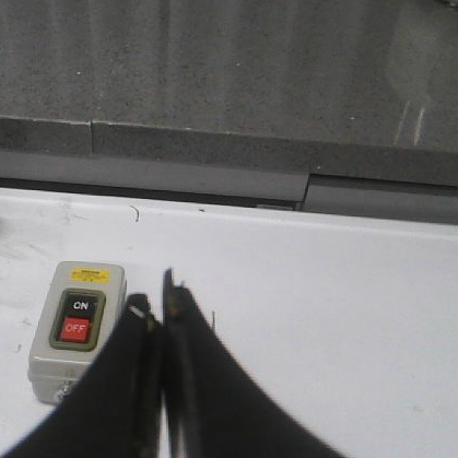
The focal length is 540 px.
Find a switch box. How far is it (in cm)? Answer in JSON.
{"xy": [82, 307], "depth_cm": 39.2}
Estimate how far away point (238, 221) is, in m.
0.56
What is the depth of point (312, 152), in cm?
51.8
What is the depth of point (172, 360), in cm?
8.6
